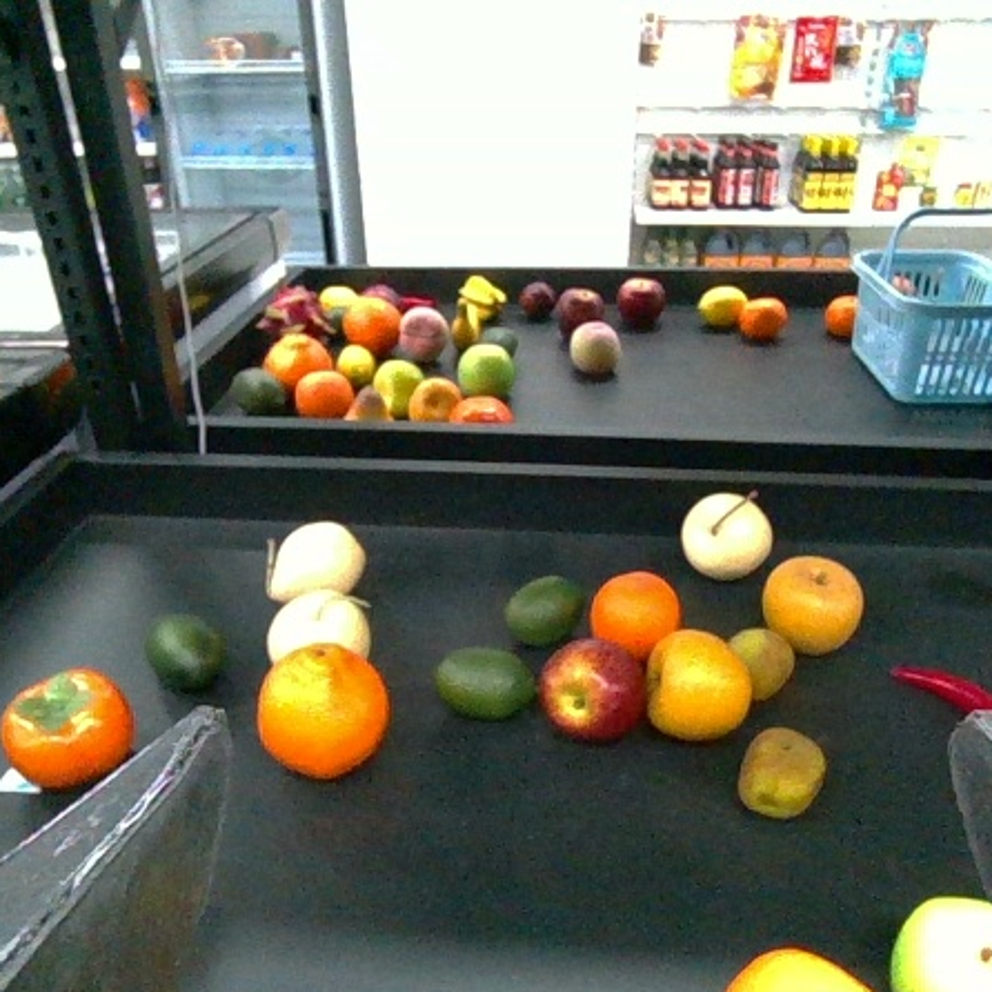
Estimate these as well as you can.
In the real world, how wide is the red apple? [m] Reply in plain English. To grasp the red apple, the gripper must open about 0.080 m.
How far away from the viewer does the orange persimmon sit? [m] Reply in plain English. From where the picture was taken, the orange persimmon is about 0.631 m away.
